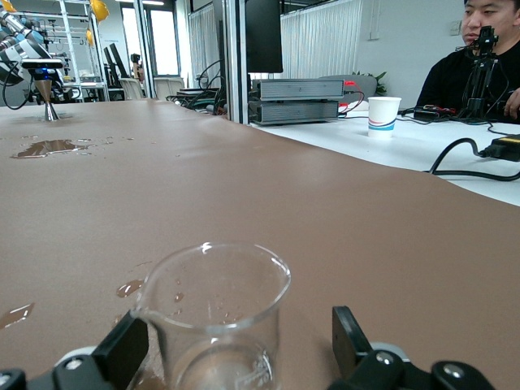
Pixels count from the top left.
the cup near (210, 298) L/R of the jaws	Left
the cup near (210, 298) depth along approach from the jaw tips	0.013 m
